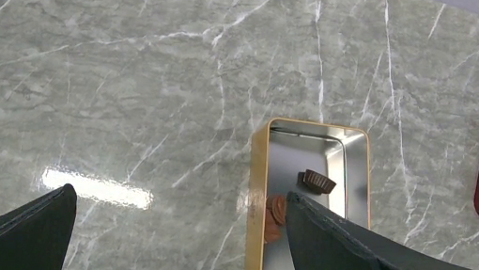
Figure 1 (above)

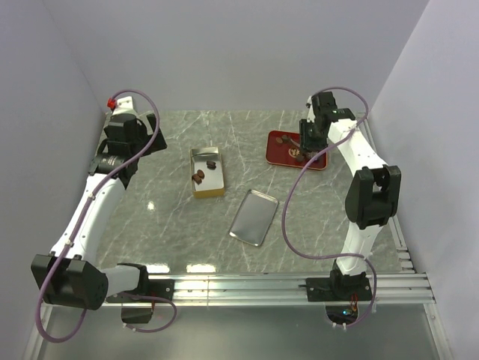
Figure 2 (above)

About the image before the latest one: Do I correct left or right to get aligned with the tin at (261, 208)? Right
